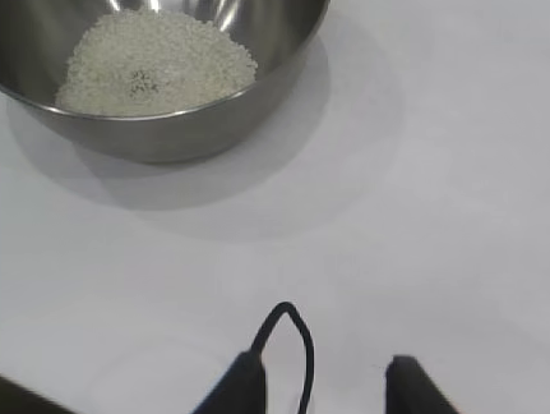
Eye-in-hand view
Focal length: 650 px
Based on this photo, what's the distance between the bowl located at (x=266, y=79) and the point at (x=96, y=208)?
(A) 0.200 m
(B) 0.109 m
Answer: (B) 0.109 m
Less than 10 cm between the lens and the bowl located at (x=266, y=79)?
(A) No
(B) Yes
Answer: (A) No
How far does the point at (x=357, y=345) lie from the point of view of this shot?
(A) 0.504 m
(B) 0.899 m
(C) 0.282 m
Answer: (C) 0.282 m
